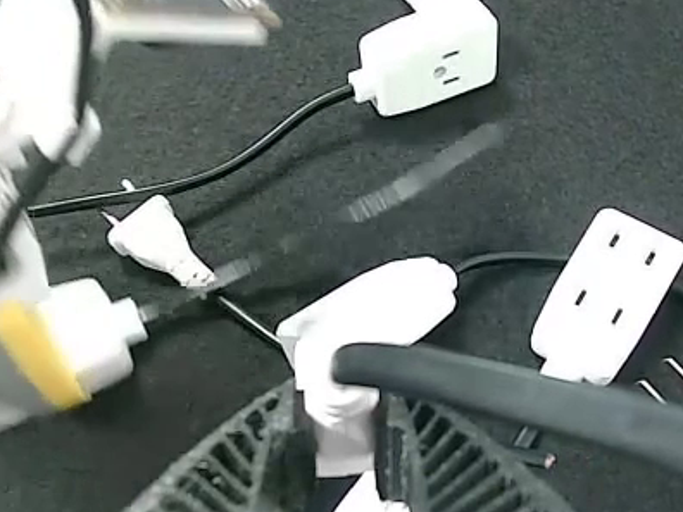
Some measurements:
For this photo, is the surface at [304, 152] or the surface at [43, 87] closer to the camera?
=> The surface at [43, 87]
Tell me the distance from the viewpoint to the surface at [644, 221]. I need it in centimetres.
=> 26.3 cm
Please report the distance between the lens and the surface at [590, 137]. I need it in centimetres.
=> 28.5 cm
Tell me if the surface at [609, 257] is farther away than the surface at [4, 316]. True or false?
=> True
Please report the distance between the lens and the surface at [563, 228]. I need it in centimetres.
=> 26.5 cm
